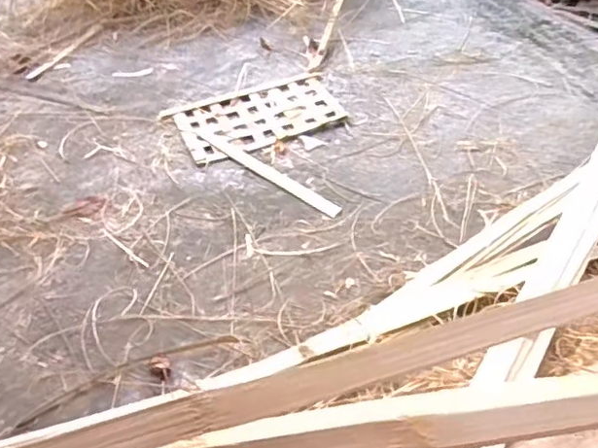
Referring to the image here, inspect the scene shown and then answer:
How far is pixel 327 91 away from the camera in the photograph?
1.374m

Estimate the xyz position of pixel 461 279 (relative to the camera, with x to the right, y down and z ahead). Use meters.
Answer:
(0.254, 0.087, 0.923)

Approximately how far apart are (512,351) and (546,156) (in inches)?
22.36

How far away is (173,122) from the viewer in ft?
4.310

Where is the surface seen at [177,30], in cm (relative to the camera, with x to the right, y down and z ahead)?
(-33.7, -53.7, 164.4)

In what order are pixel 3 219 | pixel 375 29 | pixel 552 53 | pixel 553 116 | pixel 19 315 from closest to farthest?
pixel 19 315, pixel 3 219, pixel 553 116, pixel 552 53, pixel 375 29

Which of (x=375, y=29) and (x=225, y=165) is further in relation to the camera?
(x=375, y=29)

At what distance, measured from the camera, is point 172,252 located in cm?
103.9

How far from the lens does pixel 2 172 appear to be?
3.984 feet

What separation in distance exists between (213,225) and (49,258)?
28.6 centimetres

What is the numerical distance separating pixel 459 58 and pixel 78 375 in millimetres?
1120

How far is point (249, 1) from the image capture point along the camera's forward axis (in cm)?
160.4

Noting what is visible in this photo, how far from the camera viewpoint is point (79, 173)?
122.3cm

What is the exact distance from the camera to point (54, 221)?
1113mm

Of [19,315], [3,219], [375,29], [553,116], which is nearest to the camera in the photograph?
[19,315]

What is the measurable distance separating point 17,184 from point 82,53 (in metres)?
0.547

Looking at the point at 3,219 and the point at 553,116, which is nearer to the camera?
the point at 3,219

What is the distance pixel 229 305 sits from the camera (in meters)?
0.951

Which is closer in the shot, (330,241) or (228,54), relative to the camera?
(330,241)

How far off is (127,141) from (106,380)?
589 millimetres

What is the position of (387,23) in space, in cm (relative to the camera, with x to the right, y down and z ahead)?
(24.0, -54.2, 159.0)

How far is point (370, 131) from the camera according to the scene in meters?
1.255

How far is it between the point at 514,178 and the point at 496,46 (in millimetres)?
529
